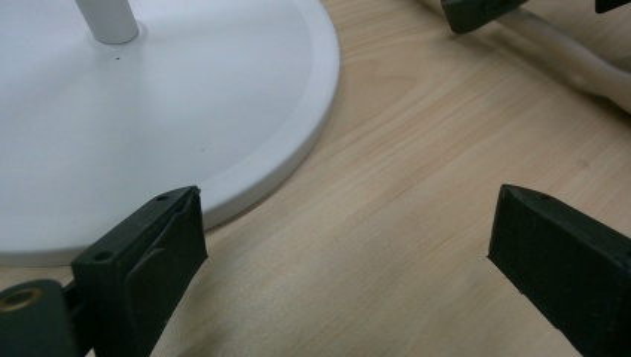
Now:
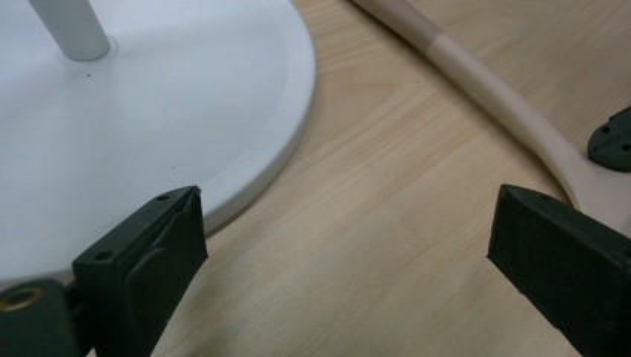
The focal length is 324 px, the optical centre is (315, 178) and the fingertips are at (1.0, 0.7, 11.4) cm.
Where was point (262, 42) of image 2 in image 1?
[287, 34]
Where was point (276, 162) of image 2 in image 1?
[300, 150]
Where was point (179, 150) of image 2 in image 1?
[204, 136]
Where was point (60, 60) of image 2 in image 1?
[90, 43]
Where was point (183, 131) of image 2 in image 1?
[209, 117]
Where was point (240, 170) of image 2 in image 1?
[264, 157]
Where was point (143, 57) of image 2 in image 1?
[171, 42]
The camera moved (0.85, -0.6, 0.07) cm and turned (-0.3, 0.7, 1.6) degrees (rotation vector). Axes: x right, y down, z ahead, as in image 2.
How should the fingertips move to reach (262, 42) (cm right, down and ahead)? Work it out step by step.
Same point in image 1: (287, 34)
Lens distortion: small
Without the rotation = (287, 34) rotated by (0.3, -0.7, -1.6) degrees = (279, 33)
Parallax in x = 279 - 262 = 17 px
Pixels from centre = 279 - 315 = -36 px
Depth = (focal length * move right - pixels from centre * move ahead) / parallax = (324 * 0.85 - (-36) * 0.07) / 17 = (275.4 - (-2.52)) / 17 = 277.92 / 17 = 16.3 cm
Right of the camera = (x - centre x) * depth / focal length = (262 - 315) * 16.3 / 324 = -2.7 cm
Down from the camera = (y - centre y) * depth / focal length = (42 - 178) * 16.3 / 324 = -6.8 cm
Offset = (right, down, depth) - fingertips = (-2.7, -6.8, 16.3) - (1.0, 0.7, 11.4) = (-3.7, -7.5, 4.9) cm
Between the fingers? no
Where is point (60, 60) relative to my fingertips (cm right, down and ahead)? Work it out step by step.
Same point in image 1: (90, 43)
Lens distortion: small
Without the rotation = (90, 43) rotated by (0.3, -0.7, -1.6) degrees = (80, 46)
Parallax in x = 80 - 60 = 20 px
Pixels from centre = 80 - 315 = -235 px
Depth = (focal length * move right - pixels from centre * move ahead) / parallax = (324 * 0.85 - (-235) * 0.07) / 20 = (275.4 - (-16.45)) / 20 = 291.85 / 20 = 14.6 cm
Right of the camera = (x - centre x) * depth / focal length = (60 - 315) * 14.6 / 324 = -11.5 cm
Down from the camera = (y - centre y) * depth / focal length = (60 - 178) * 14.6 / 324 = -5.3 cm
Offset = (right, down, depth) - fingertips = (-11.5, -5.3, 14.6) - (1.0, 0.7, 11.4) = (-12.5, -6.0, 3.2) cm
Between the fingers? no
